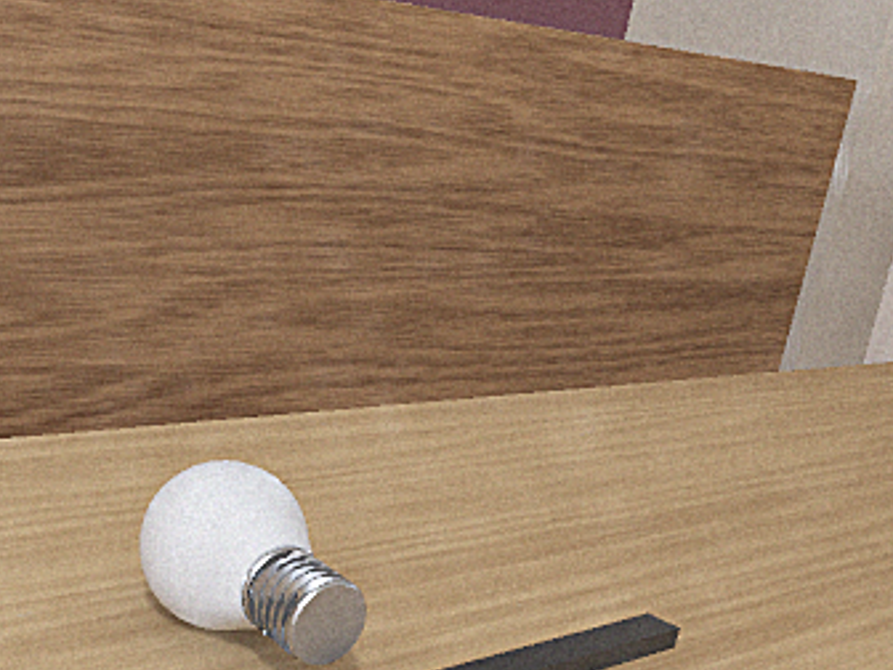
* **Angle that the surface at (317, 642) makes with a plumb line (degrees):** 0
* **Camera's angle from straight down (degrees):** 78
